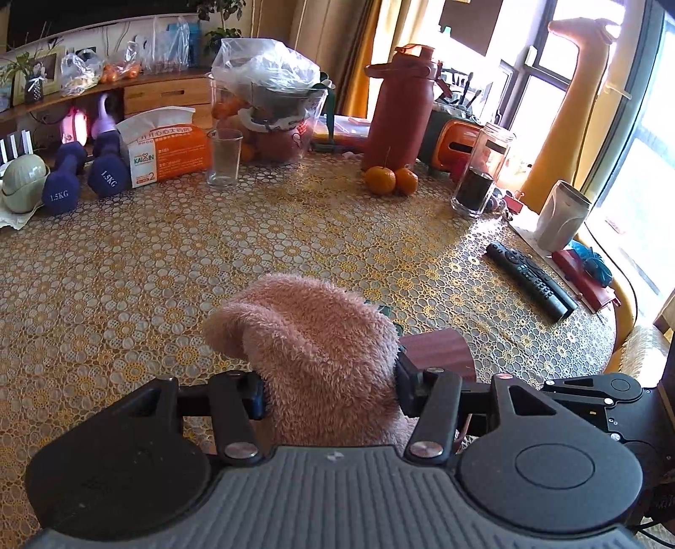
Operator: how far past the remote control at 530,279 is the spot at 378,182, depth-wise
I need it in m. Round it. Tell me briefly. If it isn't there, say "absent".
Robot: By about 0.09 m.
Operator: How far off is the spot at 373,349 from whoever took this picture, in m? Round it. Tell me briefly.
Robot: I'd say 0.11 m.
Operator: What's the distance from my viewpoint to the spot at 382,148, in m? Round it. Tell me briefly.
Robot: 0.53 m from the camera.
